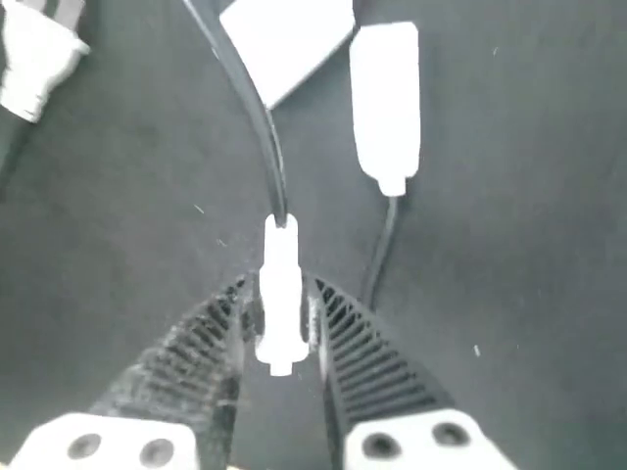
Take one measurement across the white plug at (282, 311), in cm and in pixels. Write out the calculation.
Actual span ≈ 4.2 cm
Opposite edges: (282, 228), (282, 375)
Span in the image = 375 - 228 = 147 px
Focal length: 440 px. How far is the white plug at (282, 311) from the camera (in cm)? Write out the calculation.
Depth = focal length * actual span / span in the image = 440 * 4.2 / 147 = 12.6 cm
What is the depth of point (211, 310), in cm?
11.3
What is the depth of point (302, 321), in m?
0.125
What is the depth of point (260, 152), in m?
0.185
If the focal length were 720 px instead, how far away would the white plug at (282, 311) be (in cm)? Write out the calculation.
Depth = focal length * actual span / span in the image = 720 * 4.2 / 147 = 20.6 cm
